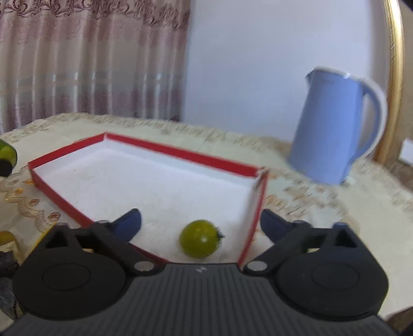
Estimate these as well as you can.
The distance from the camera to the small round green tomato near [200, 238] is 0.153 m.
The distance from the camera to pixel [262, 146] is 0.491 m.
The distance from the camera to pixel [184, 213] is 0.223 m.
The distance from the camera to pixel [156, 224] is 0.199 m.
The distance from the camera to pixel [348, 119] is 0.286 m.
The distance from the camera to pixel [119, 19] is 0.747 m.
The camera is separated from pixel [243, 313] by 0.037 m.
